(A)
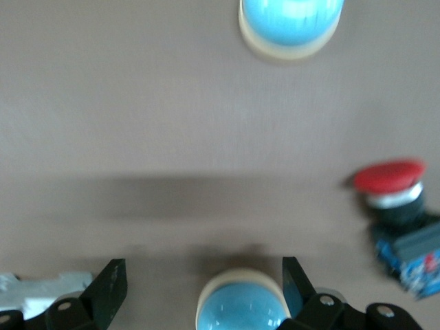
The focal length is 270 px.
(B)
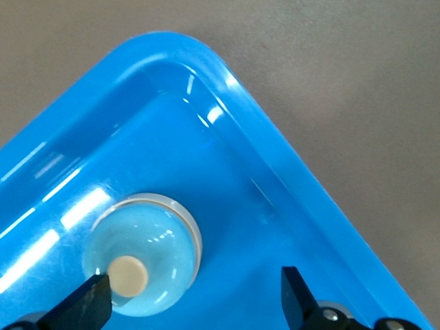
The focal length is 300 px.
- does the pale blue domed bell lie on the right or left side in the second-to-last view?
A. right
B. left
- A. right
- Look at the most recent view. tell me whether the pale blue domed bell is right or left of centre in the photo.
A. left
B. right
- A. left
